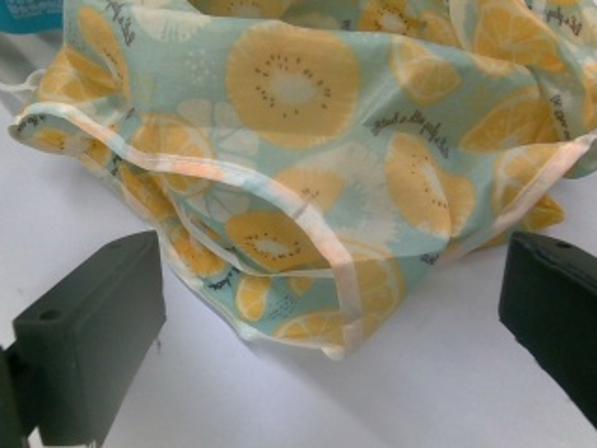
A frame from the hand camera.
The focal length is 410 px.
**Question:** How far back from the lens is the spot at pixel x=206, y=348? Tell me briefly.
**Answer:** Depth: 22.1 cm.

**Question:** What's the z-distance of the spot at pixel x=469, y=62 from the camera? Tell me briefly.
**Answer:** About 14.6 cm.

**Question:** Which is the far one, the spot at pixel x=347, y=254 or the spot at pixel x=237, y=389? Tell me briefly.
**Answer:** Probably the spot at pixel x=237, y=389.

